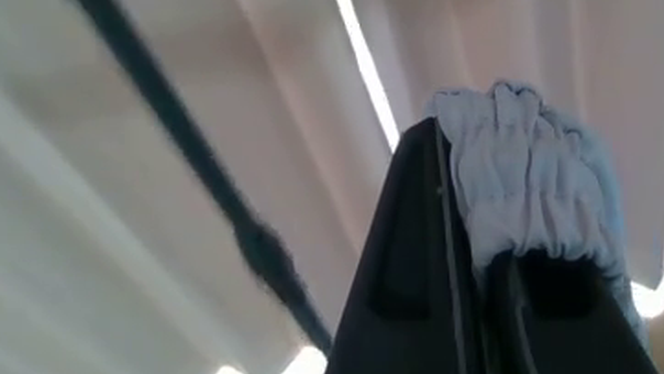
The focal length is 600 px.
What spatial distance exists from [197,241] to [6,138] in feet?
1.01

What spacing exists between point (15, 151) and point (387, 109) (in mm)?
510

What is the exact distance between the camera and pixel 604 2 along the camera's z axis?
704 millimetres

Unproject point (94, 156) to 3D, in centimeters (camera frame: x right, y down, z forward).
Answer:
(-32.5, -4.4, 88.1)

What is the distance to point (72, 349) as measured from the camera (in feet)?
4.11

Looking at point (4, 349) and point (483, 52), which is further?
point (4, 349)

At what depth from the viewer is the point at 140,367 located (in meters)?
1.29

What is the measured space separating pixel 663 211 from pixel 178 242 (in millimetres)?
830

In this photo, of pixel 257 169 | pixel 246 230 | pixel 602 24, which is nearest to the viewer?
pixel 246 230

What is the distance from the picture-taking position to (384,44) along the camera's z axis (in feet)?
2.44

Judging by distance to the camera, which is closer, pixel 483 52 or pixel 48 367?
pixel 483 52

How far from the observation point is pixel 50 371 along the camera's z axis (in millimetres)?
1307

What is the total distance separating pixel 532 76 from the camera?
77.9 centimetres

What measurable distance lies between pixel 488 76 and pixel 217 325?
0.73 metres

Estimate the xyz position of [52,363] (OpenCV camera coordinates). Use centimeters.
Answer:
(-55.0, 35.2, 128.8)

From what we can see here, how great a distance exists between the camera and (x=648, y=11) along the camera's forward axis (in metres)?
0.71

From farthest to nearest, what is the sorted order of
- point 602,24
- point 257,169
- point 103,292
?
point 103,292 → point 257,169 → point 602,24

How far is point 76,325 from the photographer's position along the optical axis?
1197 millimetres

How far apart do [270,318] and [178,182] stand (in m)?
0.40

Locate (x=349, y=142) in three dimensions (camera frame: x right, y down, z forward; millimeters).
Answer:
(27, -66, 873)

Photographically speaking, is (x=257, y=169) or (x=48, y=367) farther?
(x=48, y=367)

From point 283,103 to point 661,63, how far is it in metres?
0.52

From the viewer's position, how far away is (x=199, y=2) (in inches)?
27.70
